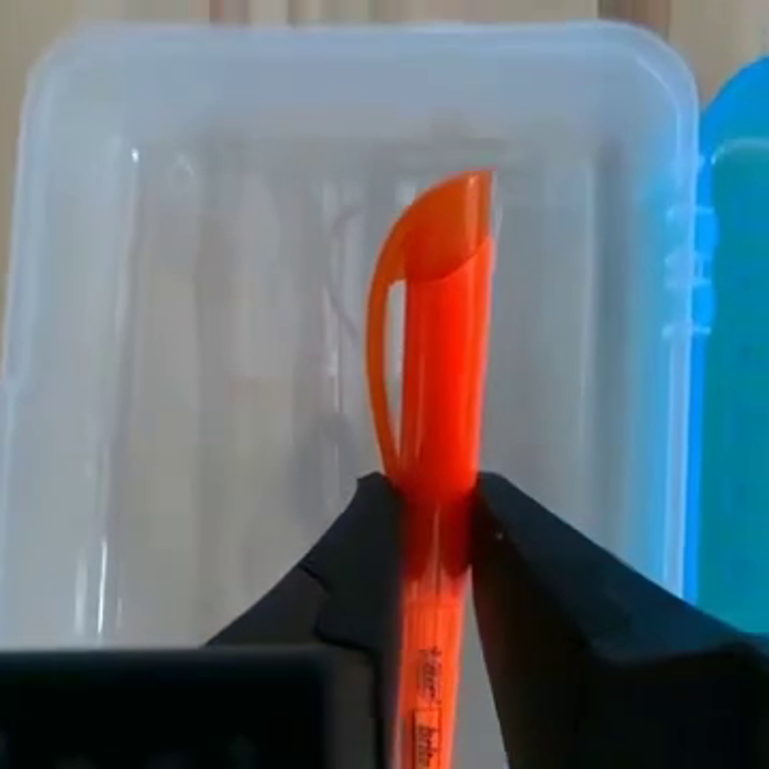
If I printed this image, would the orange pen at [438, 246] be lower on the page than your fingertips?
no
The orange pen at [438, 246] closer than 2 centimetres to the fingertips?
no
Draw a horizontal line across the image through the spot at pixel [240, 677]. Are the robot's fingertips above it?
yes
